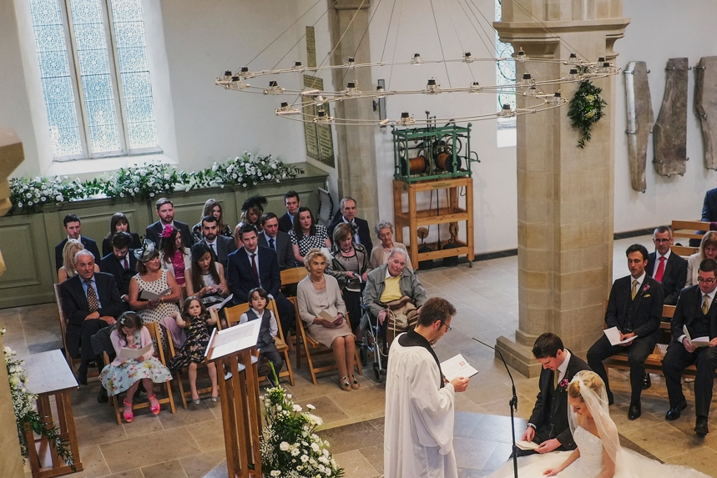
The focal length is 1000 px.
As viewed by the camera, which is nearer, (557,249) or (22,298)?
(557,249)

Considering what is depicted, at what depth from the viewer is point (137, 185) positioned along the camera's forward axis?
1236 cm

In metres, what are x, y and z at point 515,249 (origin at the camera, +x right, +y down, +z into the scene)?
(2.06, 0.14, 13.03)

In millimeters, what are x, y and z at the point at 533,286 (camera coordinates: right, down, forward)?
(1557, 421, 8806)

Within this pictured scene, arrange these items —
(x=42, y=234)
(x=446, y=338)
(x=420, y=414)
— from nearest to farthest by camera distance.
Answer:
(x=420, y=414), (x=446, y=338), (x=42, y=234)

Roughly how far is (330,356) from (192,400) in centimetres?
137

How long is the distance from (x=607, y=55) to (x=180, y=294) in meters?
4.33

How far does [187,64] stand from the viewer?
13.1m

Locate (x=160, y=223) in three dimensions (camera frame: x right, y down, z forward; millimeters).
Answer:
(-2035, -155, 10698)

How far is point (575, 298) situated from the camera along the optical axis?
343 inches

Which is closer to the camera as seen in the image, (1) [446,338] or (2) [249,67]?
(1) [446,338]

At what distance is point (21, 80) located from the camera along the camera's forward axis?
12573 mm

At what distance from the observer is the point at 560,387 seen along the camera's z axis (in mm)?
6501

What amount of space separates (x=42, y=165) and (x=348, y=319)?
537 centimetres

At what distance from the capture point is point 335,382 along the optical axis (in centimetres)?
899

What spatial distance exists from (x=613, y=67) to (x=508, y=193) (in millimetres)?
5748

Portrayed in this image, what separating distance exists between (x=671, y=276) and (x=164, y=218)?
5247 mm

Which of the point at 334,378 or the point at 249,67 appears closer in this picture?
the point at 334,378

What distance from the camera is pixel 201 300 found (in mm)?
9219

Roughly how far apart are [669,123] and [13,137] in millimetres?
11383

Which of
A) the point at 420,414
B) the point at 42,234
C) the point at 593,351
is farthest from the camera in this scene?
the point at 42,234

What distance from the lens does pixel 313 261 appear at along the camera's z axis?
877 centimetres

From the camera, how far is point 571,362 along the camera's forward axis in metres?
6.58
